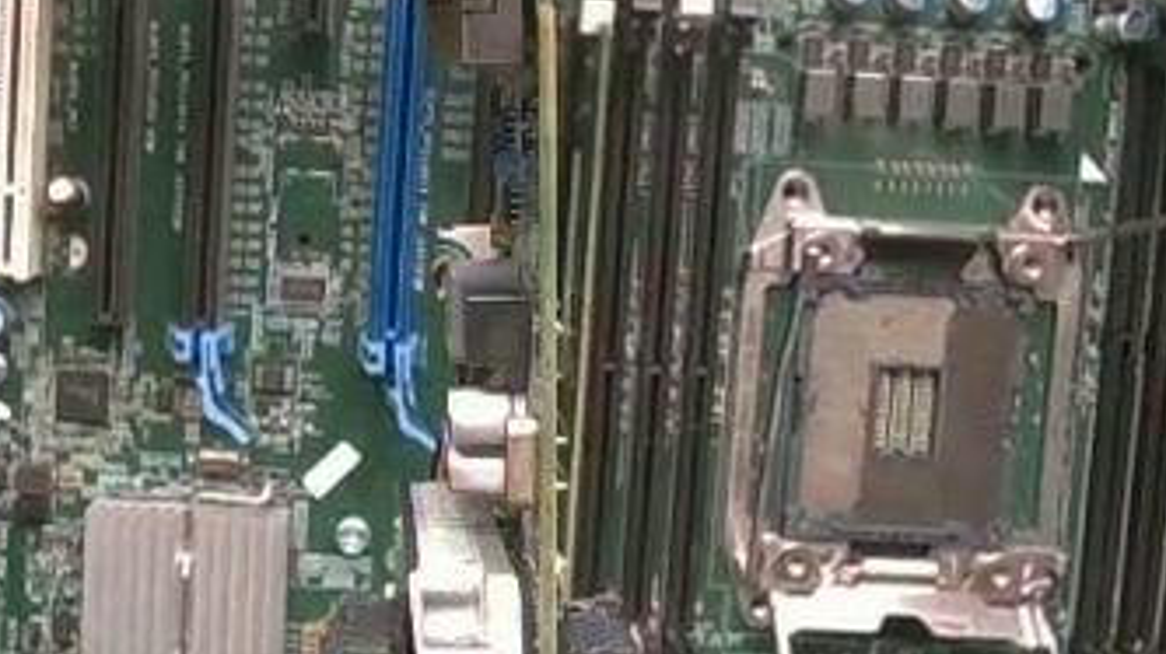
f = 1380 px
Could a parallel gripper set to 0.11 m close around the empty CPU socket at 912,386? Yes.
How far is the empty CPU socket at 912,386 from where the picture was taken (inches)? 12.1 in.
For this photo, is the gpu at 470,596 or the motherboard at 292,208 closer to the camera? The gpu.
